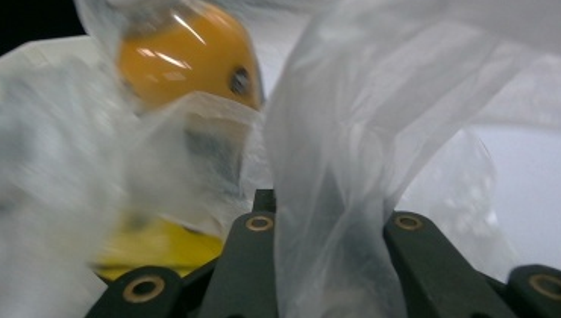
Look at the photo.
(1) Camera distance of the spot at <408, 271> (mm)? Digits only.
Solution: 59
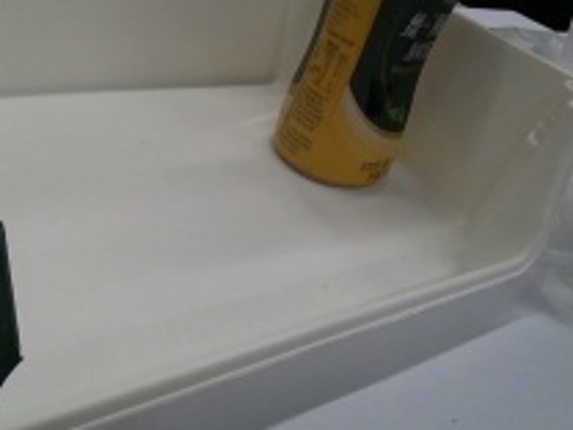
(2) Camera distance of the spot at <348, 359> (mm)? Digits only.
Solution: 199
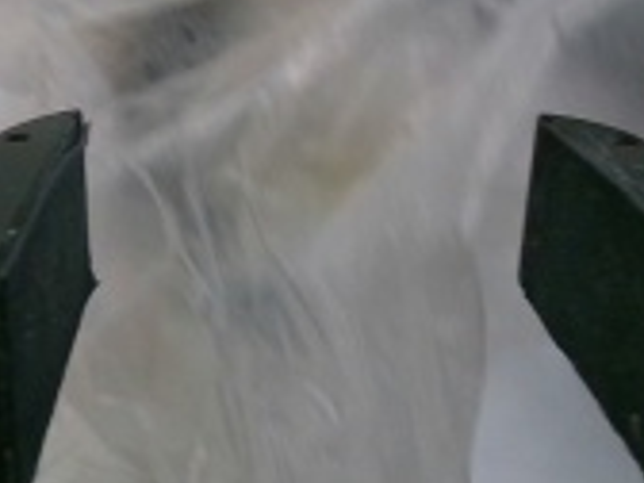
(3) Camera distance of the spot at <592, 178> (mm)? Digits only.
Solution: 96
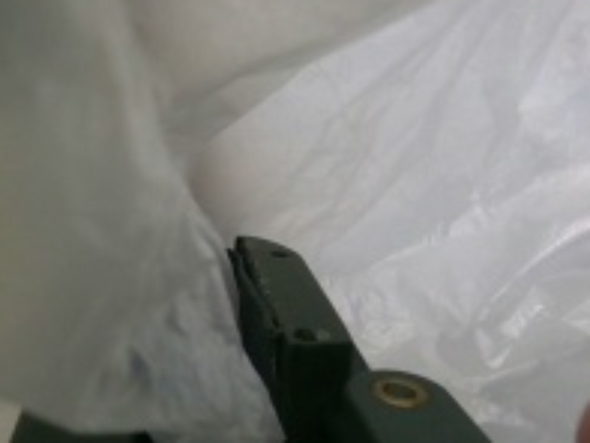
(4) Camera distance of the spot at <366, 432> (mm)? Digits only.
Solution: 66
